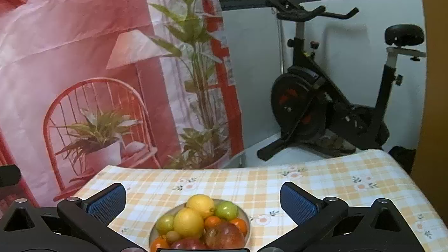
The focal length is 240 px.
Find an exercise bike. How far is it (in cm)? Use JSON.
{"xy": [308, 103], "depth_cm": 130.3}
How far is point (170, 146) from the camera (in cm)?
101.0
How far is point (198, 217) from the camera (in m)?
0.413
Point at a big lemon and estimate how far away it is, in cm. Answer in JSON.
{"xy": [202, 203], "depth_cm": 44.6}
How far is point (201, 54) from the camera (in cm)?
102.3
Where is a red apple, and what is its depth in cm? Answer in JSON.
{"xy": [225, 235], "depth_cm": 34.7}
